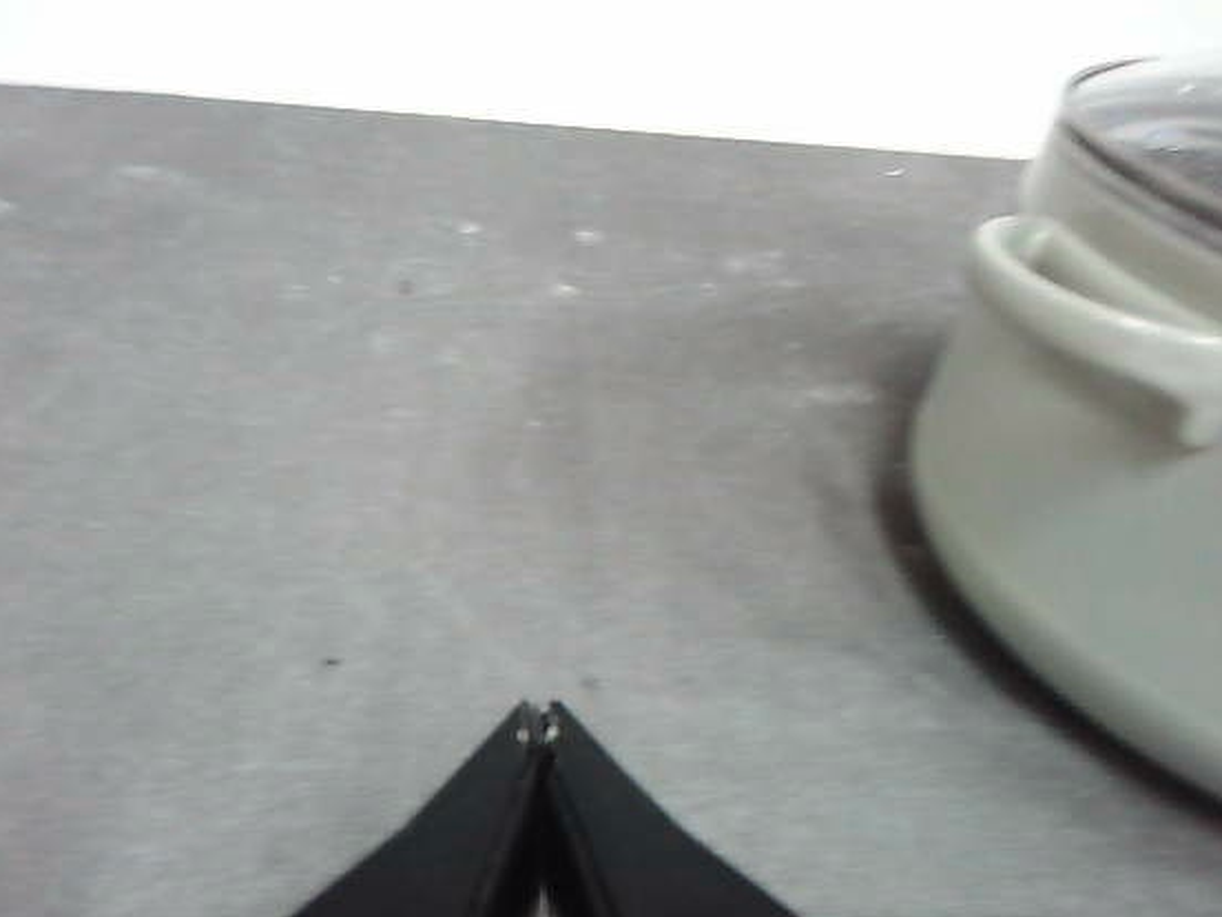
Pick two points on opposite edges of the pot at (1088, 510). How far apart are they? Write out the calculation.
Real size ≈ 17.3 cm
Opposite edges: (1068, 83), (1068, 703)
Size in pixels = 703 - 83 = 620 px
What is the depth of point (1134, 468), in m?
0.229
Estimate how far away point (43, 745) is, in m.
0.248
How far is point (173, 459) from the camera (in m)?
0.344
